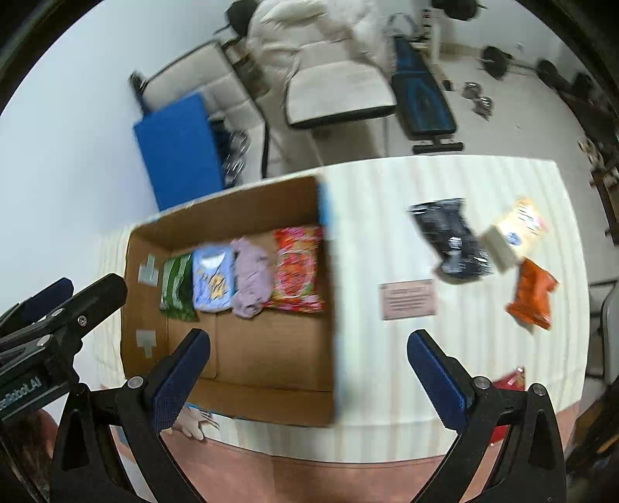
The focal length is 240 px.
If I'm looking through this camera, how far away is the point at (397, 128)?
1065 millimetres.
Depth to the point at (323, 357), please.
272 millimetres.
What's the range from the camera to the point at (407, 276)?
282 millimetres.
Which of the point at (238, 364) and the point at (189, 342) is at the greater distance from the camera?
The point at (238, 364).
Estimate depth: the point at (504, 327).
230 millimetres.
